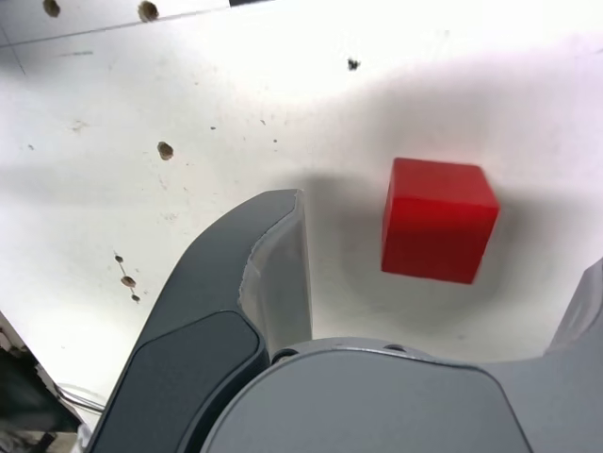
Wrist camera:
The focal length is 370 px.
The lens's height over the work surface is 17.3 centimetres.
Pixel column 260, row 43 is 0.0 centimetres above the work surface.
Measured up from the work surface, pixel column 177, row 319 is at 12.5 centimetres.
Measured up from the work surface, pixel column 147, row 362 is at 13.5 centimetres.
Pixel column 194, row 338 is 12.9 centimetres above the work surface.
